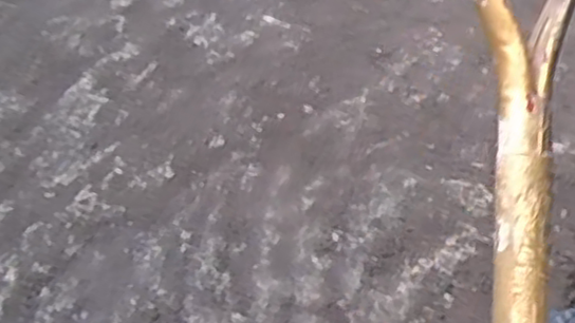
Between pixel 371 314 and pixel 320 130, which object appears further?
pixel 320 130

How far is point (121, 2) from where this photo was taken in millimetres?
1302

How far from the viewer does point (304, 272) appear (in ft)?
2.894

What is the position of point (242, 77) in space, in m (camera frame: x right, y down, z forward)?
(-0.068, -0.131, 1.130)

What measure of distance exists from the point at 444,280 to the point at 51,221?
0.513m

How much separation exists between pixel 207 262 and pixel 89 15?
603 mm

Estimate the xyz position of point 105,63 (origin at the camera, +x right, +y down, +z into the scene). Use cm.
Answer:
(-29.2, -15.8, 119.1)

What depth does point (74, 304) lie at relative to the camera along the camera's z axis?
0.878m

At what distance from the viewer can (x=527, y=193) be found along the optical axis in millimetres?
461

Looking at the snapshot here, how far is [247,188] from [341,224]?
145 millimetres

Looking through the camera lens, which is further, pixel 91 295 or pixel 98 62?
pixel 98 62

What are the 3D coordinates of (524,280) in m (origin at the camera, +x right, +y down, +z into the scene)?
(0.155, 0.078, 0.459)

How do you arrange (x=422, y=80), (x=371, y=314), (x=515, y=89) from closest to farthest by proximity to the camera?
1. (x=515, y=89)
2. (x=371, y=314)
3. (x=422, y=80)

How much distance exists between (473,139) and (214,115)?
383 mm

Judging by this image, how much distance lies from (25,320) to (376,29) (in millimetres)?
690

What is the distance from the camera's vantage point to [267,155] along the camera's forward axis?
1.019 meters

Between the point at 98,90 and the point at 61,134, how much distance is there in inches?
3.83

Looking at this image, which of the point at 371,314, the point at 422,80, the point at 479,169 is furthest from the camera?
the point at 422,80

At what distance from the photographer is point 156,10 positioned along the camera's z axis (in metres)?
1.275

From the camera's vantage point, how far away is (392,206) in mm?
944

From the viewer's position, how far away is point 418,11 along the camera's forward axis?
121.5 centimetres

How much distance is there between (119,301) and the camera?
2.873 feet

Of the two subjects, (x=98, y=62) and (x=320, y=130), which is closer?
(x=320, y=130)
